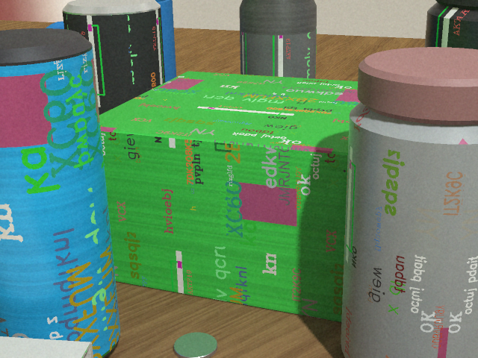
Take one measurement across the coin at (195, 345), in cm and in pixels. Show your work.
True size: about 1.8 cm
Endpoints: (174, 345), (216, 345)
Size in pixels = 216 - 174 = 42 px
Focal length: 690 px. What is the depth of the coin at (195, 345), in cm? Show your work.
Depth = focal length * true size / size in pixels = 690 * 1.8 / 42 = 29.6 cm
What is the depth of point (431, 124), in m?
0.22
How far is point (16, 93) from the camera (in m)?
0.23
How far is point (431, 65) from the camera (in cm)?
23.5
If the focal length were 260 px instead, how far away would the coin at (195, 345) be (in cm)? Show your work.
Depth = focal length * true size / size in pixels = 260 * 1.8 / 42 = 11.1 cm
